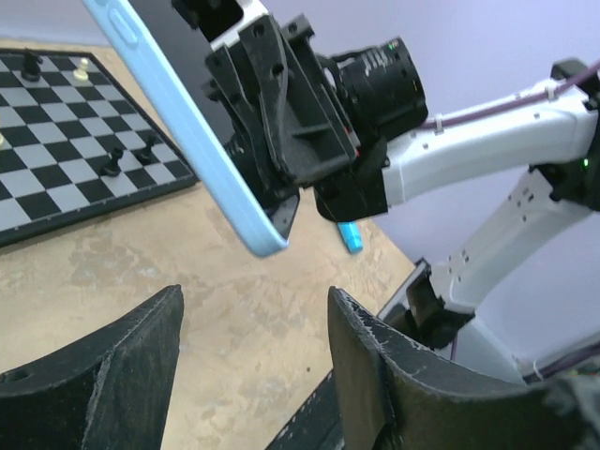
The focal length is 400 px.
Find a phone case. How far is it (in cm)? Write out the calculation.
Position in the image: (182, 112)
Opposite edges: (170, 133), (201, 113)
Size in the image = sqrt((201 - 170)**2 + (133 - 113)**2) = 37 px
Actual size ~ 1.1 cm
Depth = focal length * actual size / size in the image = 400 * 1.1 / 37 = 11.9 cm
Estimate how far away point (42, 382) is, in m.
0.067
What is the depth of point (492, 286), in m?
0.498
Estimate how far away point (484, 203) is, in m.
0.768
